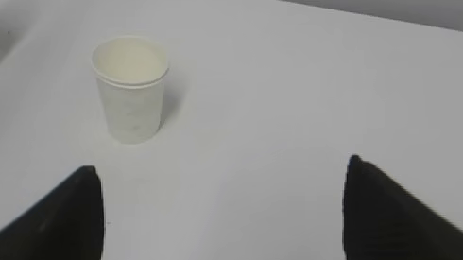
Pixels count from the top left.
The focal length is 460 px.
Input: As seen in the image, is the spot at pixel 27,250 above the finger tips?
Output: No.
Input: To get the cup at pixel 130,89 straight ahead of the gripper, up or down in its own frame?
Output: Shift down.
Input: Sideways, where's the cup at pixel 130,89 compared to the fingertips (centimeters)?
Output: 7.8 cm to the left, more or less.
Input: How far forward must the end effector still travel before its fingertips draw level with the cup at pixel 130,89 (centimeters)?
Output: 28.2 cm along the approach axis.
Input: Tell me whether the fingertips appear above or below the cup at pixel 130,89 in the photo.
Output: The fingertips appear below the cup at pixel 130,89 in the photo.
